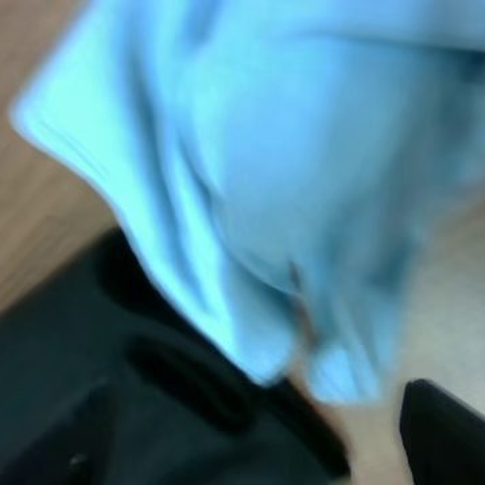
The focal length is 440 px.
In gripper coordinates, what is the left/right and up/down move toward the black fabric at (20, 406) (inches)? To center the black fabric at (20, 406) on the tool axis, the gripper moves 5 in left and 4 in down.
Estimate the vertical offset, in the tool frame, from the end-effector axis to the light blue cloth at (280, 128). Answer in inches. The up/down offset of the light blue cloth at (280, 128) from the tool axis, in the end effector's frame, is 2 in up.
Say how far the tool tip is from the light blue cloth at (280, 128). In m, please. About 0.09 m from the light blue cloth at (280, 128).
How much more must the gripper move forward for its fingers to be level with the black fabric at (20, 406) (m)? Estimated 0.10 m.
